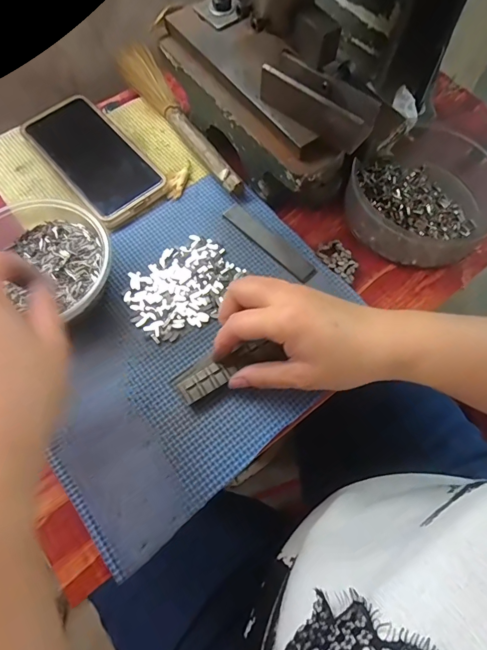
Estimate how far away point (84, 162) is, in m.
0.373
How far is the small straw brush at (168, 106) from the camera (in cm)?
40.9
